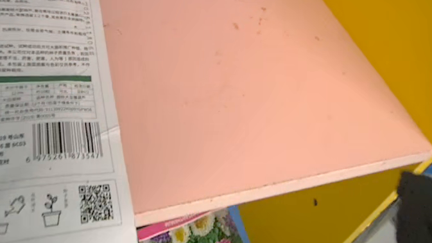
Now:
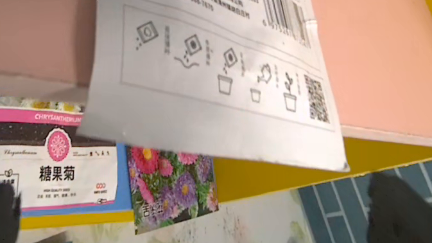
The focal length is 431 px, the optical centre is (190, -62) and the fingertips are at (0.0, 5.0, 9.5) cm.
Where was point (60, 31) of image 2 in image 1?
out of view
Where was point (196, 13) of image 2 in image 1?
out of view
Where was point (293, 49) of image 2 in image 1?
[66, 168]
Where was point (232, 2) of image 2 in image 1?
out of view
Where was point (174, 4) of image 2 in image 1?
out of view
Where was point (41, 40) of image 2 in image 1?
out of view
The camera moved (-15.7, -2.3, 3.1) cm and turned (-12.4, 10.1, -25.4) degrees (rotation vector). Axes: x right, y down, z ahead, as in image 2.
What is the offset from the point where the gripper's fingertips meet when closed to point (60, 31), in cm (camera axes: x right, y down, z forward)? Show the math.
Same point in image 1: out of view, so can't triangulate
Estimated depth ≈ 9.9 cm
Right of the camera = (x - centre x) · depth / focal length = (60 - 190) · 9.9 / 431 = -3.0 cm
Down from the camera = (y - centre y) · depth / focal length = (31 - (-62)) · 9.9 / 431 = 2.1 cm
Offset = (right, down, depth) - fingertips = (-3.0, 2.1, 9.9) - (0.0, 5.0, 9.5) = (-3.0, -2.9, 0.4) cm
Between the fingers? no
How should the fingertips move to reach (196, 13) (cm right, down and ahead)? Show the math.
Same point in image 1: out of view, so can't triangulate
Estimated depth ≈ 13.1 cm
Right of the camera ≈ 0.2 cm
Down from the camera ≈ 2.1 cm
Offset = (right, down, depth) - fingertips = (0.2, 2.1, 13.1) - (0.0, 5.0, 9.5) = (0.2, -2.9, 3.6) cm
Between the fingers? no
